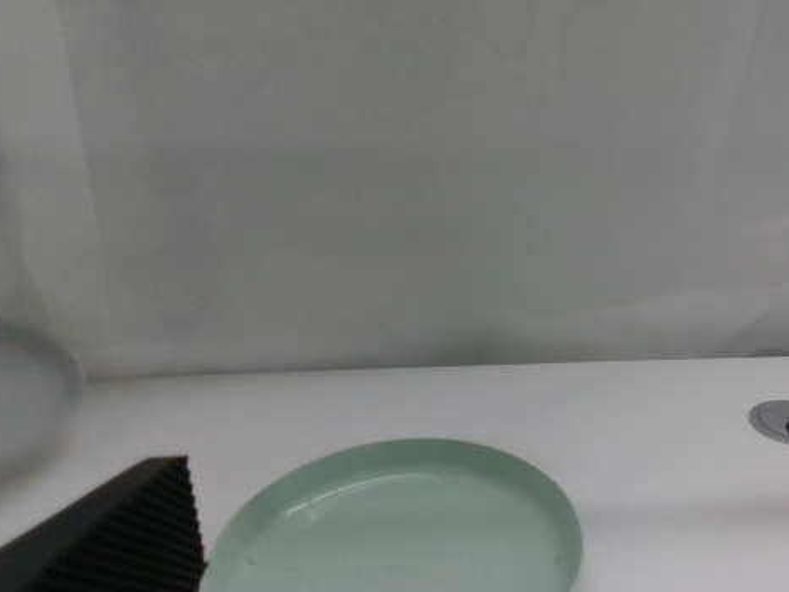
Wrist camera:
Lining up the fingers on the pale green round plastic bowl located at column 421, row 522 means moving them 4.4 cm to the left and 19.2 cm down.
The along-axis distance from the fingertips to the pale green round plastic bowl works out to 25.6 cm.
